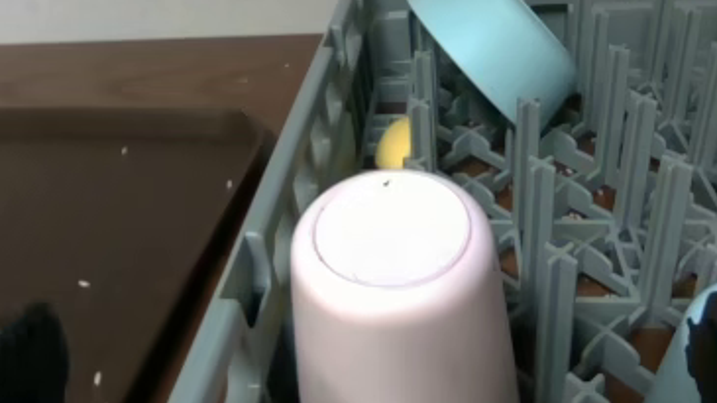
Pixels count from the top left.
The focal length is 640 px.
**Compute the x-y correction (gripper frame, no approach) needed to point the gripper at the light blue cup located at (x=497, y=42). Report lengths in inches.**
right 2.7 in, down 1.4 in

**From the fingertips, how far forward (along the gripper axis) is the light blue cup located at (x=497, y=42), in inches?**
~10.2 in

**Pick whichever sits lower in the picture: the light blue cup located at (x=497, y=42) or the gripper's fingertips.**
the gripper's fingertips

